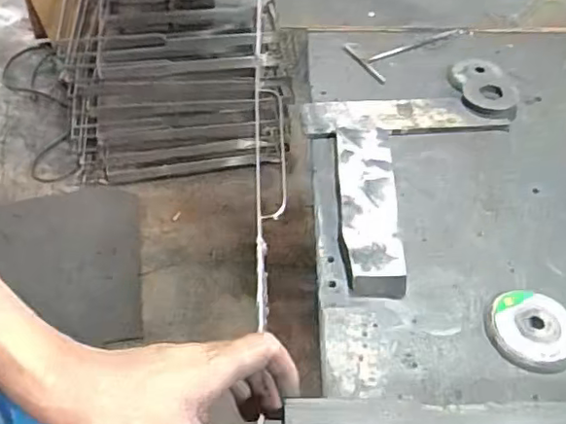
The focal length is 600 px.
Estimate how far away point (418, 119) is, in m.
0.764
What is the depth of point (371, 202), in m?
0.655
